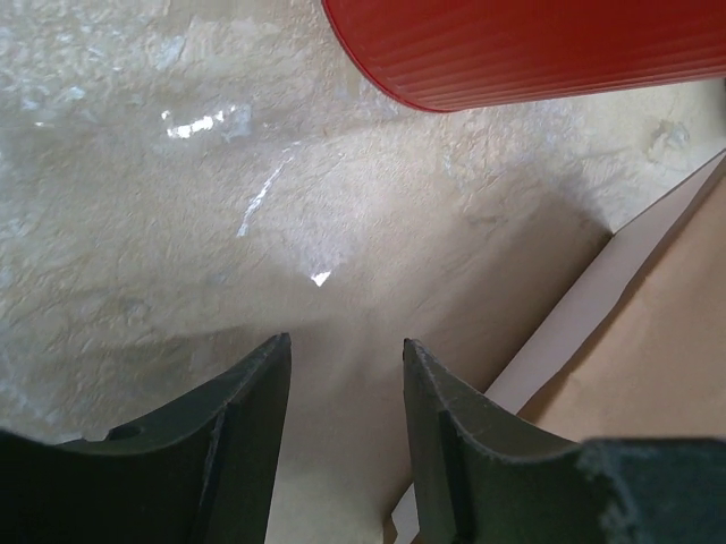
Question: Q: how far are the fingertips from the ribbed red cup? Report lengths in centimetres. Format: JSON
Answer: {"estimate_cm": 9.4}

